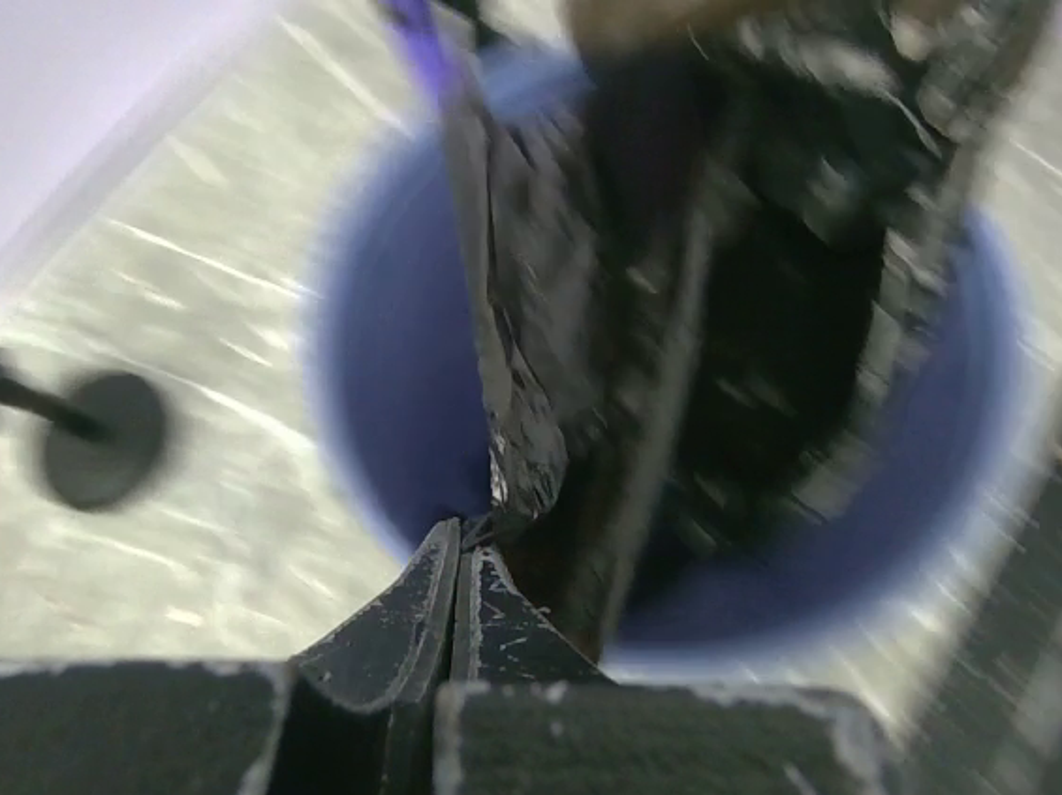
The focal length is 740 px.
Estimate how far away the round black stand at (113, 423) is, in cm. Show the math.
Real size ~ 10.6 cm
Opposite edges: (74, 508), (135, 377)
Size in pixels = sqrt((135 - 74)**2 + (508 - 377)**2) = 145 px
Distance from the camera = focal length * real size / size in pixels = 740 * 10.6 / 145 = 54.1 cm
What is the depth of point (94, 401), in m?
0.55
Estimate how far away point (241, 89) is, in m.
0.65
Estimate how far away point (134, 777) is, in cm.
3.1
